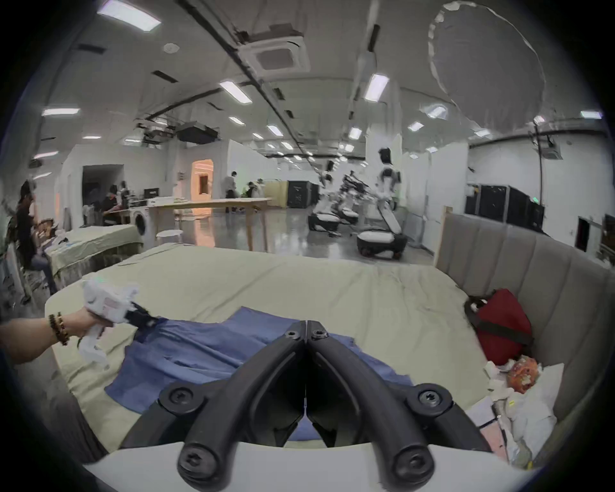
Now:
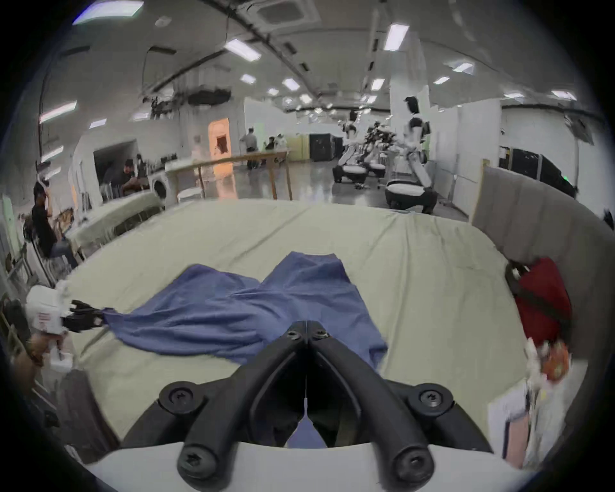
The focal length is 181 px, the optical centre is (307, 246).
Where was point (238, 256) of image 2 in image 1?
[219, 304]
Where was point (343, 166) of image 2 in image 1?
[318, 214]
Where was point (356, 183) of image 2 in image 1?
[330, 231]
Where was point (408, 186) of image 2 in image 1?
[378, 234]
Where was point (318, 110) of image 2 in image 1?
[298, 157]
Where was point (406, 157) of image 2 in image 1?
[377, 206]
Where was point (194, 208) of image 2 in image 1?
[174, 250]
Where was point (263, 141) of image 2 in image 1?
[243, 186]
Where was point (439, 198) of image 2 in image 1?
[409, 241]
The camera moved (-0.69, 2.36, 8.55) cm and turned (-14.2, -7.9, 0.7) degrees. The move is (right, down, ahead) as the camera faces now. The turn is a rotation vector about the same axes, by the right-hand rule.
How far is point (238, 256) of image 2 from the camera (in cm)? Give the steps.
Match in image 1: (219, 304)
Lens distortion: too large to triangulate
Depth ≈ 52.4 cm
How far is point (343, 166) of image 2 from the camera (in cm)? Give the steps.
Match in image 1: (318, 214)
Lens distortion: small
Corrected for the turn = (318, 214) rotated by (14.2, 7.9, -0.7) degrees = (345, 163)
Parallax in y = 163 − 166 = -3 px, too small to triangulate
Depth ≈ 336.0 cm
